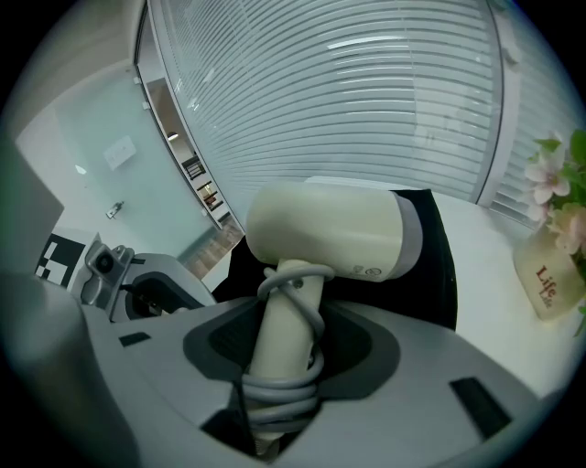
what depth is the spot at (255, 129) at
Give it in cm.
Roughly 37.2 cm from the viewpoint.

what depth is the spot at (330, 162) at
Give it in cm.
About 32.9 cm.

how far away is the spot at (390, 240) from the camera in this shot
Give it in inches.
Around 2.8 in.

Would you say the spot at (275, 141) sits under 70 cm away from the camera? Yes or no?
Yes.

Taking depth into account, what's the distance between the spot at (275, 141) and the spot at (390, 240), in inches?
That's roughly 16.6 in.

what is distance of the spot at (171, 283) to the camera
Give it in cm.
About 9.1 cm.

